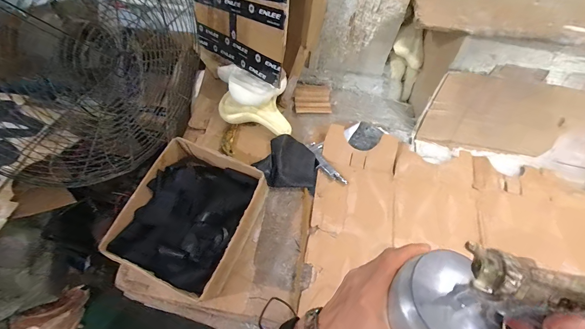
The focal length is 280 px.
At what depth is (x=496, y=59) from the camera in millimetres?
791

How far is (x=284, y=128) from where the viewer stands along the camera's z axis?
0.874 m

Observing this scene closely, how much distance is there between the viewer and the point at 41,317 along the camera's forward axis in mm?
1053

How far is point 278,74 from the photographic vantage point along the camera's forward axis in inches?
31.53

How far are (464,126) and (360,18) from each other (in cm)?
49.7

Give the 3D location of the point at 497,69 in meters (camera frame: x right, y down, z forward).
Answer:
(0.601, -0.278, 0.814)

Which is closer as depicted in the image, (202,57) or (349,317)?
(349,317)

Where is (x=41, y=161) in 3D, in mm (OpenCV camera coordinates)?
(-674, -7, 746)

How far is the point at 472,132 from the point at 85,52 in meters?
1.133

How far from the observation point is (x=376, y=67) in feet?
3.191

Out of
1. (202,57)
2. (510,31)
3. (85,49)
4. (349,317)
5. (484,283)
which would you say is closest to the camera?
(484,283)

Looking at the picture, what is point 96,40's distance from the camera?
24.85 inches

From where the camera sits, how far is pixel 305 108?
0.973 metres

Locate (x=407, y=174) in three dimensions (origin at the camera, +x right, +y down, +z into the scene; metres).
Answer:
(0.366, 0.033, 0.885)

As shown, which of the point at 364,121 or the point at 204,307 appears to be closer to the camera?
the point at 204,307

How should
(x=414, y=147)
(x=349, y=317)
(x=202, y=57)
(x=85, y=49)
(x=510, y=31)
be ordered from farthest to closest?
1. (x=202, y=57)
2. (x=414, y=147)
3. (x=510, y=31)
4. (x=85, y=49)
5. (x=349, y=317)

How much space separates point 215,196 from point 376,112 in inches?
24.93

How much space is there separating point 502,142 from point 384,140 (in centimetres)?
41.4

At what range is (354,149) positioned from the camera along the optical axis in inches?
35.28

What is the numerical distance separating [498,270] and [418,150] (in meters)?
0.810

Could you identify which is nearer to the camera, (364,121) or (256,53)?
(256,53)

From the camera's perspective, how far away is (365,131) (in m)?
0.952

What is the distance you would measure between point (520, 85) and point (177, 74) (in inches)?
51.74
